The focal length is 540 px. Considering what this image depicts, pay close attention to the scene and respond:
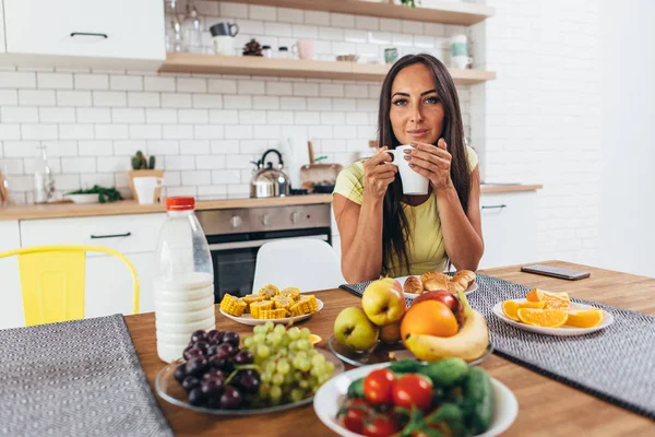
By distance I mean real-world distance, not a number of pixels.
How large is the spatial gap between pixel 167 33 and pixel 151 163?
2.66ft

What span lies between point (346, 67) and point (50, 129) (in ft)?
5.95

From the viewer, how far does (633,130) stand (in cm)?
465

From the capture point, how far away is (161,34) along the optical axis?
9.52 ft

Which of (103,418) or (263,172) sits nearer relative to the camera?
(103,418)

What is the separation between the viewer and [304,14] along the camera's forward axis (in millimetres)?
3674

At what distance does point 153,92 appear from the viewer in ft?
11.0

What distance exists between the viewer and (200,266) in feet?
3.59

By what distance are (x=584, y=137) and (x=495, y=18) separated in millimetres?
1297

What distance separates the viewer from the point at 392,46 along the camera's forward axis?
3965 mm

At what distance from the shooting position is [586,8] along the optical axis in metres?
4.46

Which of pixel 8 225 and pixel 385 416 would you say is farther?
pixel 8 225

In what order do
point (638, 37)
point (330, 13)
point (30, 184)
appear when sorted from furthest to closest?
point (638, 37) > point (330, 13) > point (30, 184)

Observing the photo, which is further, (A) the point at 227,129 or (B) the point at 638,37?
(B) the point at 638,37

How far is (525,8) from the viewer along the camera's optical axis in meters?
4.21

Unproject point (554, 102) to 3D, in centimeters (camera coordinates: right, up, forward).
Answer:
(184, 94, 439)

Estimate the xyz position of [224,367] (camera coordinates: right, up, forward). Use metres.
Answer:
(-0.15, -0.21, 0.78)

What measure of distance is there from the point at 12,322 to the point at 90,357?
187 centimetres

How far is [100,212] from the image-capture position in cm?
264

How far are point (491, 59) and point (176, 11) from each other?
91.2 inches

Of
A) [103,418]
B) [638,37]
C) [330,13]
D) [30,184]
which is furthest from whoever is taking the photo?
[638,37]

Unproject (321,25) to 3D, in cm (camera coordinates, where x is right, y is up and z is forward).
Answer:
(-4, 133, 374)

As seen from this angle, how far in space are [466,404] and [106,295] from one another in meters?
2.40
